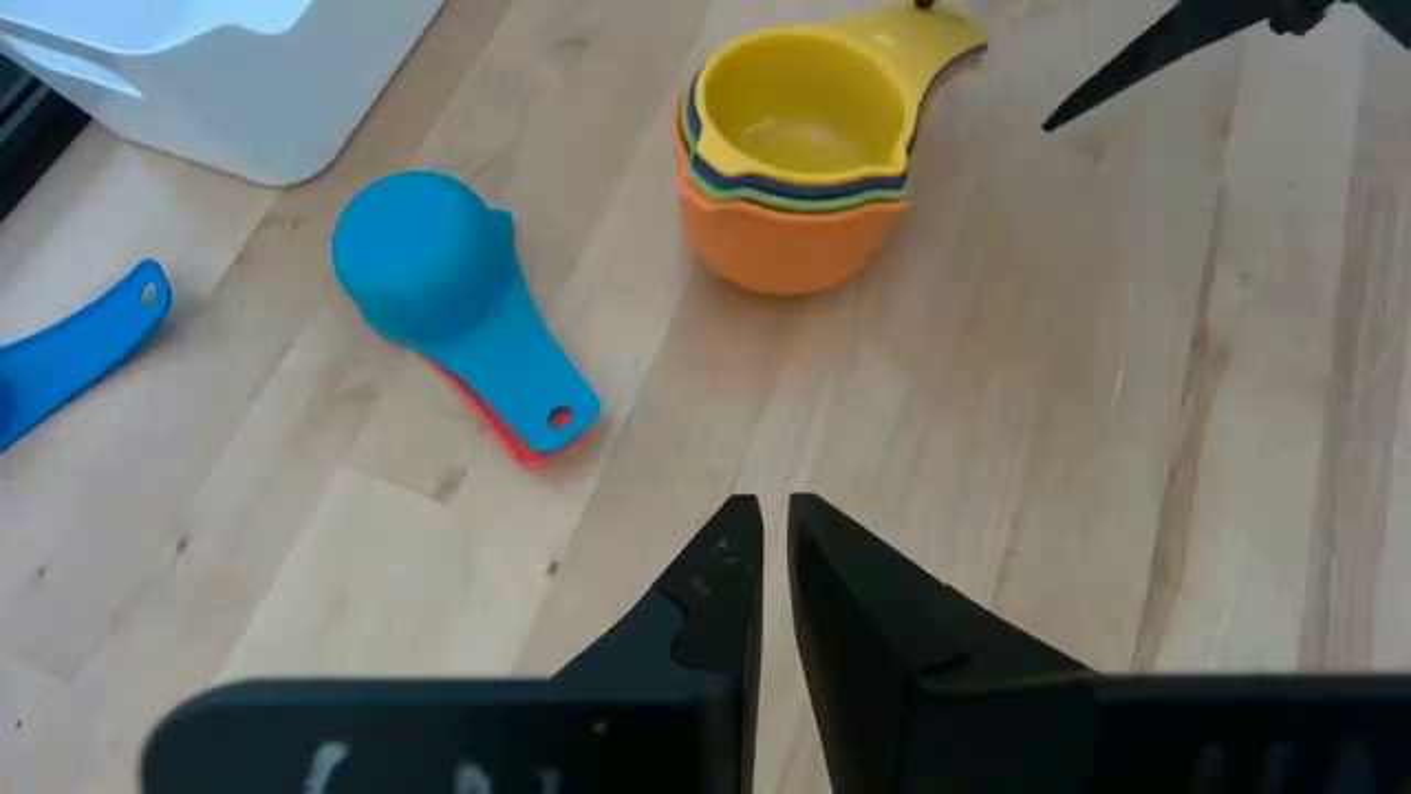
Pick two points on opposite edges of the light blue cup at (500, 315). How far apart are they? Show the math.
Physical span ≈ 10.9 cm
Edges: (351, 201), (585, 381)
Span in the image = √((585 − 351)² + (381 − 201)²) = 295 px
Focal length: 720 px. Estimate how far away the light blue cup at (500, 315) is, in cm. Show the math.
Distance from the camera = focal length × physical span ÷ span in the image = 720 × 10.9 ÷ 295 = 26.6 cm
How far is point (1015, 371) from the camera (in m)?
0.26
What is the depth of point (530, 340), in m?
0.27
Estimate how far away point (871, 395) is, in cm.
26.3
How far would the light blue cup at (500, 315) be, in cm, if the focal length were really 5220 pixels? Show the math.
Distance from the camera = focal length × physical span ÷ span in the image = 5220 × 10.9 ÷ 295 = 192.9 cm
